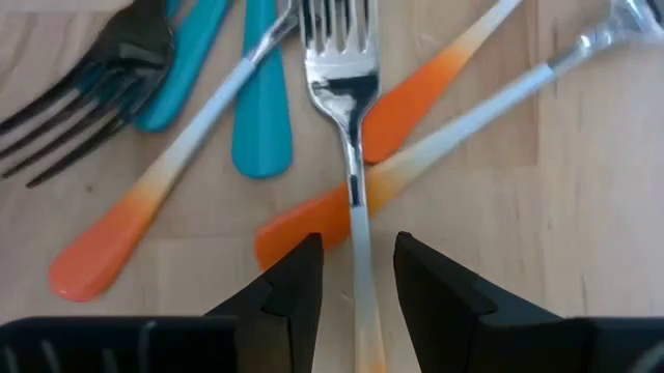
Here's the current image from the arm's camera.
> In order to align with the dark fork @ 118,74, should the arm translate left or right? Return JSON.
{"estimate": "left"}
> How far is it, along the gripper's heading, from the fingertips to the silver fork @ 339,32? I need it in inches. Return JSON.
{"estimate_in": 1.1}
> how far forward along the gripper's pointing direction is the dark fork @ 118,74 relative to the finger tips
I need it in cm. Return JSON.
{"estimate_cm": 1.6}
